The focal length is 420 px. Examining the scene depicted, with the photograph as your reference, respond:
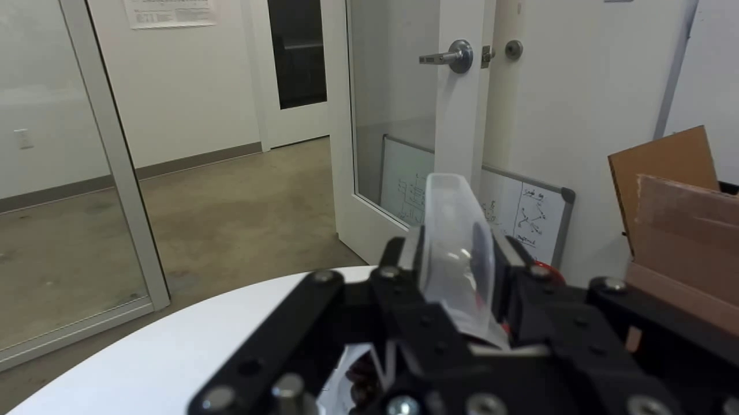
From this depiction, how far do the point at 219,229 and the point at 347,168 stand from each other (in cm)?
81.2

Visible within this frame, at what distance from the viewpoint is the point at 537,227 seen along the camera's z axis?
122.0 cm

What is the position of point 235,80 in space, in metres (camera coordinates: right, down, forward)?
(-0.901, -0.861, 2.864)

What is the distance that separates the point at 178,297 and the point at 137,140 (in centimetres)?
145.7

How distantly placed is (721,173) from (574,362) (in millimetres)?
1018

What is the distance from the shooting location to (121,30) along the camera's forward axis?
2.369 meters

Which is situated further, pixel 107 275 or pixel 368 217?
pixel 368 217

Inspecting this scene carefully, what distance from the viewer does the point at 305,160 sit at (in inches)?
118.61

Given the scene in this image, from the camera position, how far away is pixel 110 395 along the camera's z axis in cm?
49.1

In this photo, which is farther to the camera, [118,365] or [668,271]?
[118,365]

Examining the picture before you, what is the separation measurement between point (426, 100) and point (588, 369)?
126.9 cm

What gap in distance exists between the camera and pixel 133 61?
8.102 ft

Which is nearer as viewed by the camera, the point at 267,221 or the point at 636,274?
the point at 636,274

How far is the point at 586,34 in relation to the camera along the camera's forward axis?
38.00 inches

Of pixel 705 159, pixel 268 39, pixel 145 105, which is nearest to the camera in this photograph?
pixel 705 159

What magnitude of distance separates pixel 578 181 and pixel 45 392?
1124 mm

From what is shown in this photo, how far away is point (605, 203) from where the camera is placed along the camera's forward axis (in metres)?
1.047

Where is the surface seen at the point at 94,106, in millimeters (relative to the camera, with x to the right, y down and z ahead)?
(-776, -288, 1203)

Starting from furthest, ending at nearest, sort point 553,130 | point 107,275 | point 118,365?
1. point 107,275
2. point 553,130
3. point 118,365

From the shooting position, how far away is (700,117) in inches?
33.33

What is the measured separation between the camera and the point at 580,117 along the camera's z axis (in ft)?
3.381

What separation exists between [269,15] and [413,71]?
1947 millimetres

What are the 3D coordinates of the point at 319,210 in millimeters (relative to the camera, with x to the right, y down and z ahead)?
(-265, 14, 2278)
